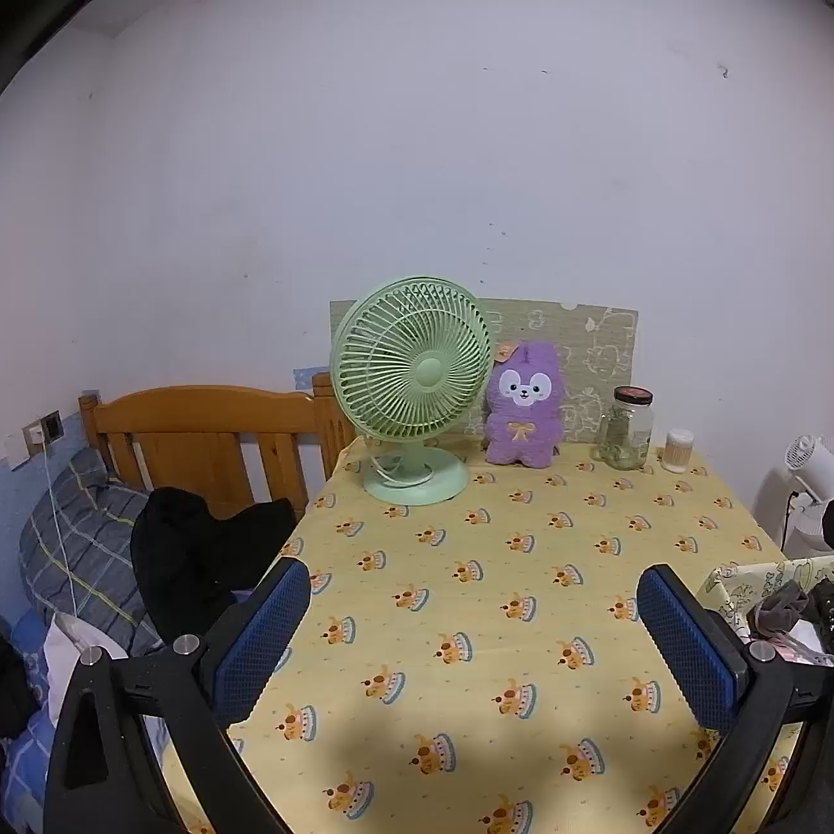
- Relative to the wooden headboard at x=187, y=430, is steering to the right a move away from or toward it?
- Away from
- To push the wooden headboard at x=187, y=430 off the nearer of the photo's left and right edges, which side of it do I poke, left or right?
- Right
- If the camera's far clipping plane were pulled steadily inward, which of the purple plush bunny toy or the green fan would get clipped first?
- The purple plush bunny toy
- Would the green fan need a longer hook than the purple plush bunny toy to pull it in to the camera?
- No
